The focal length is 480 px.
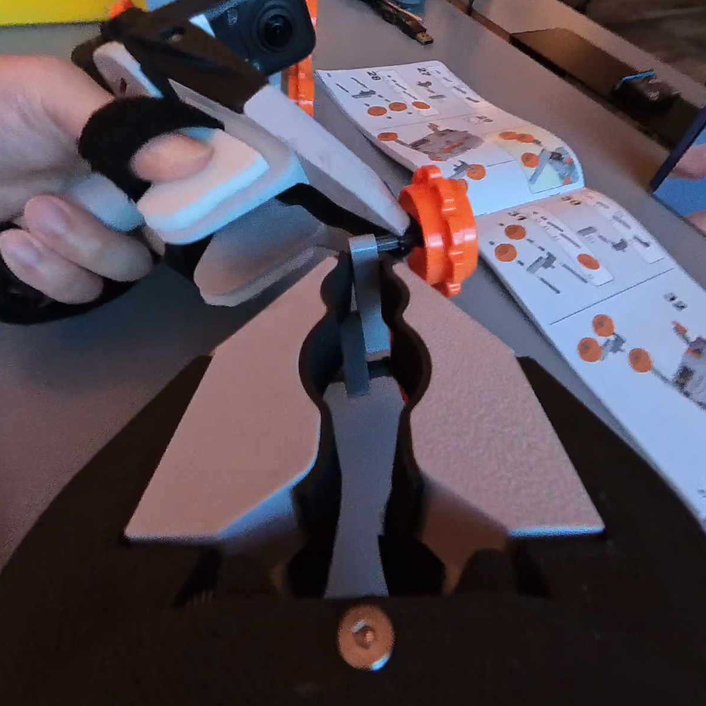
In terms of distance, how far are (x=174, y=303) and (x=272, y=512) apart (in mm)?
168

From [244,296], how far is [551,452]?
12.6cm

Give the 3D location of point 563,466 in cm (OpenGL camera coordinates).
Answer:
(3.2, -1.7, -7.3)

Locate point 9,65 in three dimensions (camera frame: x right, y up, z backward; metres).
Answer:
(-0.109, 0.092, -0.149)

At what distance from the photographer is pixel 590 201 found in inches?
11.87

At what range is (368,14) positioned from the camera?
433mm

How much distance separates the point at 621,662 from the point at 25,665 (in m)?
0.062

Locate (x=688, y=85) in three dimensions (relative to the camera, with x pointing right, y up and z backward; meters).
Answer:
(0.355, 0.283, -0.461)

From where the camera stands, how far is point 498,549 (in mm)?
66

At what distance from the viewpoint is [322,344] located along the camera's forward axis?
103 millimetres

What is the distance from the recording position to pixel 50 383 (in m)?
0.189

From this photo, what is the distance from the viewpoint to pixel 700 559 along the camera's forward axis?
6.2cm

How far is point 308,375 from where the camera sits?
9.6 cm

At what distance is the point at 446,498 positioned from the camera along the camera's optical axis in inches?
2.77

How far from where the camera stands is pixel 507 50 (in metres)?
0.439

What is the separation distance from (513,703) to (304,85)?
0.991 feet
